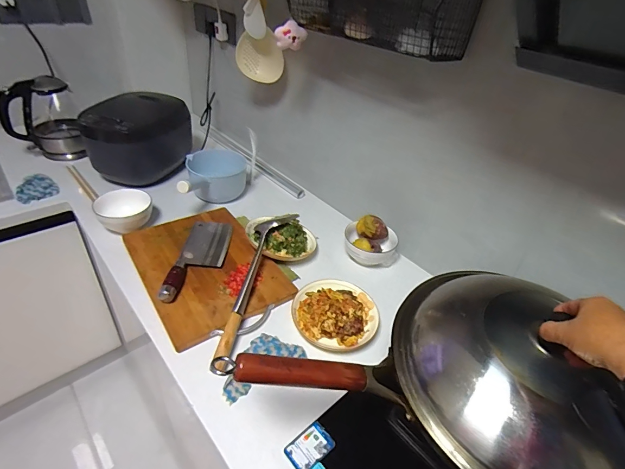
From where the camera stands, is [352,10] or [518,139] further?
[518,139]

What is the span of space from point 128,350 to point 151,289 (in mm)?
824

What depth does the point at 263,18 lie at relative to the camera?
89.0 centimetres

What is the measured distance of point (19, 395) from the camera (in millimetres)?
1139

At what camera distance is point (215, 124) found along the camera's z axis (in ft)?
4.726

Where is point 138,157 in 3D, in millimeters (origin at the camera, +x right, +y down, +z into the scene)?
(-499, -219, 1003)

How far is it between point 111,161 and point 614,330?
1148mm

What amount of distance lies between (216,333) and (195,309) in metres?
0.071

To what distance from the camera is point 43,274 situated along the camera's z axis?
1.027 meters

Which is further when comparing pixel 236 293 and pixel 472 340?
pixel 236 293

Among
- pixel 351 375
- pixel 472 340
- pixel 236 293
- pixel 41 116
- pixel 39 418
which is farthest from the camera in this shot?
pixel 39 418

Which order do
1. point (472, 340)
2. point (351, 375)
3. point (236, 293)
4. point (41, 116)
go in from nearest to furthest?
point (351, 375) → point (472, 340) → point (236, 293) → point (41, 116)

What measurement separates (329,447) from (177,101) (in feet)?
3.303

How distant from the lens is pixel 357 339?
25.97 inches

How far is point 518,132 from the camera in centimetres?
84.8

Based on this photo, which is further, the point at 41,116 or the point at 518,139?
the point at 41,116

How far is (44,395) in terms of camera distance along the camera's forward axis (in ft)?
4.070

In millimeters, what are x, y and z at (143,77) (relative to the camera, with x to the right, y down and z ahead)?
(-667, -620, 1386)

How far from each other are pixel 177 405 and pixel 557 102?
1.495 metres

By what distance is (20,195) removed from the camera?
0.905 metres

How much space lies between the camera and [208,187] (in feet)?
3.077

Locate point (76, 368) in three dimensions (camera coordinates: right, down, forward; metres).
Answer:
(-0.824, 0.466, 1.224)

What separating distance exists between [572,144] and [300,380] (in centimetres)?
84.8
